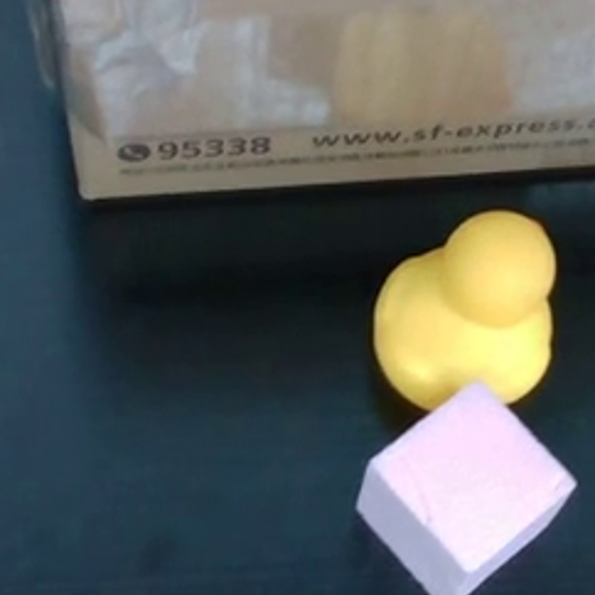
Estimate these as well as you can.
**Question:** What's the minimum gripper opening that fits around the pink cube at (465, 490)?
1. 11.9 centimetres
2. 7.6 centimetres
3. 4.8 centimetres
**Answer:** 3.

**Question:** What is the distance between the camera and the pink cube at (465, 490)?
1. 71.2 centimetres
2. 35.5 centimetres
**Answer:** 2.

